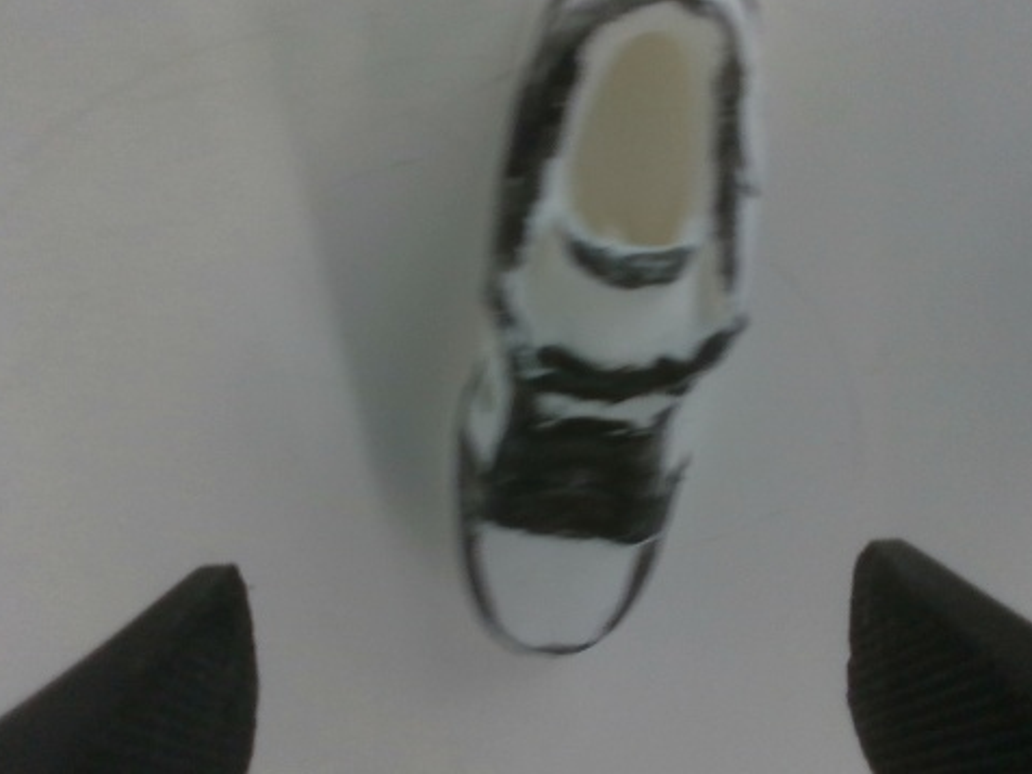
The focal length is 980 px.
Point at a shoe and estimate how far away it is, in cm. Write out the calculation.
Position in the image: (605, 452)
Opposite edges: (487, 296), (734, 340)
Size in pixels = √((734 − 487)² + (340 − 296)²) = 251 px
Actual size ≈ 5.1 cm
Depth = focal length × actual size / size in pixels = 980 × 5.1 / 251 = 19.9 cm
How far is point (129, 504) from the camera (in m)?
0.26
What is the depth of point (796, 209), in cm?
23.0
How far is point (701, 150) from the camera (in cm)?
18.5
